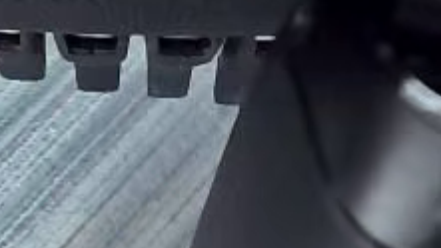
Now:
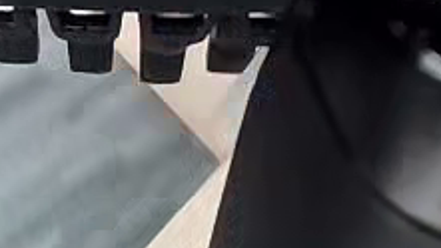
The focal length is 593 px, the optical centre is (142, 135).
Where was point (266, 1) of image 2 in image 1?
on the gripper
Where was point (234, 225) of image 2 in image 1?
on the gripper
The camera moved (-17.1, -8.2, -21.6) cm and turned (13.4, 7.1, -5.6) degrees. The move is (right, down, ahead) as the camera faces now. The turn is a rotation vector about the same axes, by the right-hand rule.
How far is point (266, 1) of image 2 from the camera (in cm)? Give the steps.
Same point in image 1: it moves with the camera, so can't triangulate
Estimated depth ≈ 6.7 cm
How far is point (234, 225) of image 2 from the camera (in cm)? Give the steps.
Same point in image 1: it moves with the camera, so can't triangulate
Estimated depth ≈ 6.7 cm
